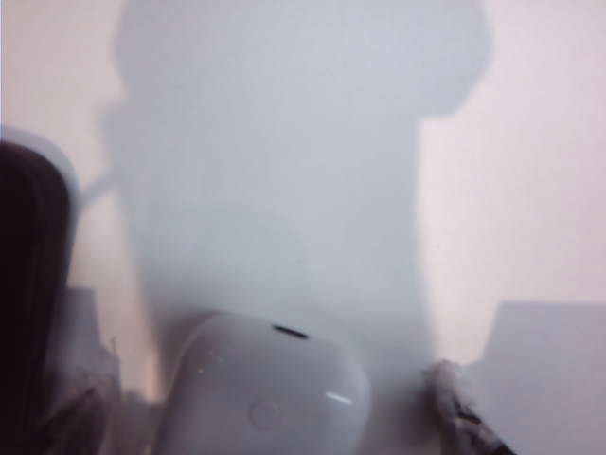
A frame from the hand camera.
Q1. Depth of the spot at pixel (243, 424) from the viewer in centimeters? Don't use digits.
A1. Nine centimetres

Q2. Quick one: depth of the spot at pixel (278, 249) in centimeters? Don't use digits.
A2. Ten centimetres

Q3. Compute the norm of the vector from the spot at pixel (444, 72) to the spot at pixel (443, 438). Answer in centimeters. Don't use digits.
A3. Eight centimetres

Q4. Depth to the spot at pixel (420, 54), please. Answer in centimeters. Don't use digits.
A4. Ten centimetres

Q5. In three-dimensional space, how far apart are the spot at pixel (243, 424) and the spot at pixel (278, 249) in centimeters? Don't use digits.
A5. Four centimetres

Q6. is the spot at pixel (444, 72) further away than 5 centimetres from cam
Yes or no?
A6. Yes

